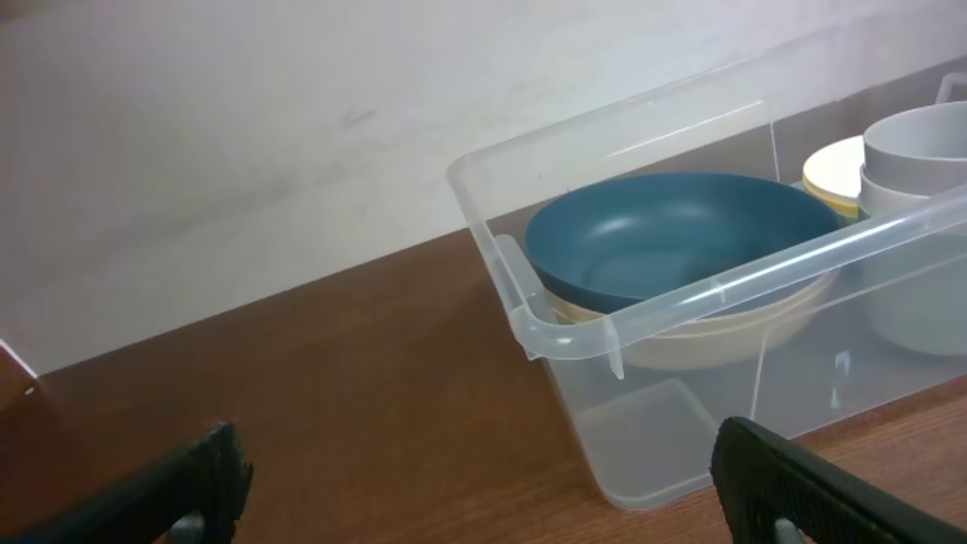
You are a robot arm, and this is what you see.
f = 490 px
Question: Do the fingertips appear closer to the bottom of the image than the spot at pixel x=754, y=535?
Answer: No

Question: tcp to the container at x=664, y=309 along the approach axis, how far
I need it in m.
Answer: 0.082 m

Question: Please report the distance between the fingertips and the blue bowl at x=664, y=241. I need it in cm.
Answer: 35.6 cm

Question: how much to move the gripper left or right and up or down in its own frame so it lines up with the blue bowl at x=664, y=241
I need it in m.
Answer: Right 0.150 m; down 0.085 m

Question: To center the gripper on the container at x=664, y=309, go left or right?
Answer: Right

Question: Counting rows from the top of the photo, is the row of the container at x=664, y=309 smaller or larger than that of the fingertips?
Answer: Smaller

